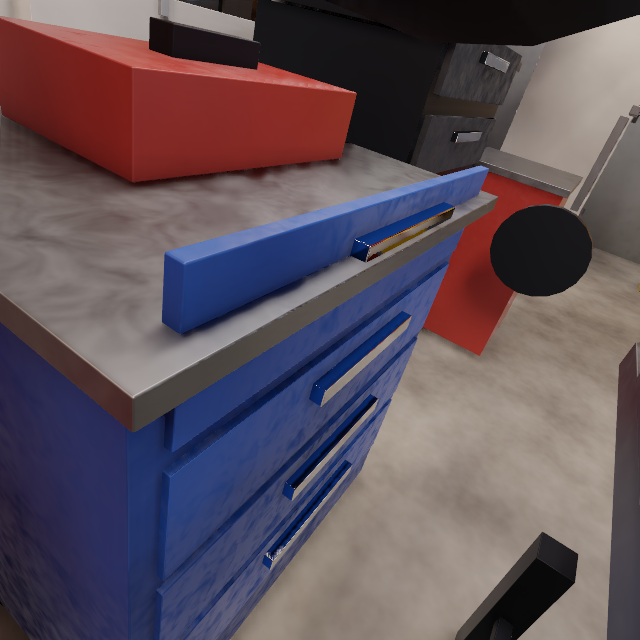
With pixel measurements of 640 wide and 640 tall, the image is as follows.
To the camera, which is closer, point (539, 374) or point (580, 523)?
point (580, 523)

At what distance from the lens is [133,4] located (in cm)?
129.6

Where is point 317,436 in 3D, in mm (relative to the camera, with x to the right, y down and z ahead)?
(-4, 198, 746)

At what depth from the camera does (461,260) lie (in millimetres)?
2015

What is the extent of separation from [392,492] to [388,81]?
1.209 m

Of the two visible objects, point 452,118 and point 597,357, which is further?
point 597,357

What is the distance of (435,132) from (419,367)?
108.6 cm

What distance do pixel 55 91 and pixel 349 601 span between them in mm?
1195

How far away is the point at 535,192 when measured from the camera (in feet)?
5.772

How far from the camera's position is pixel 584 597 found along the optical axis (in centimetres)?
124.8

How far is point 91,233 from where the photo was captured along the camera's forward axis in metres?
0.397

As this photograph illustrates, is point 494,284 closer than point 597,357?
Yes

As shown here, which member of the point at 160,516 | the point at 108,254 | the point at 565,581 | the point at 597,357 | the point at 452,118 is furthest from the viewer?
the point at 597,357

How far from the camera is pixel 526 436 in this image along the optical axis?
1.782 m

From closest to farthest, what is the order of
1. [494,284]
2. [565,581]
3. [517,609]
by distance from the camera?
[565,581] → [517,609] → [494,284]

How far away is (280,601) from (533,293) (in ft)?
4.139

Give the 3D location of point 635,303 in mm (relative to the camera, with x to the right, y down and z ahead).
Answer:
(2450, -128, 3415)

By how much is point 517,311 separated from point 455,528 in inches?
71.22

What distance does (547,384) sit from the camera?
7.042 feet

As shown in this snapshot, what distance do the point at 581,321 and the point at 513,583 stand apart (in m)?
2.474

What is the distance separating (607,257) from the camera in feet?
14.309

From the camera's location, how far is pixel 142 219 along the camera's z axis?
0.445 metres

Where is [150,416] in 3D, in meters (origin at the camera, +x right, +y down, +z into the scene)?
(-0.103, 0.059, 0.268)
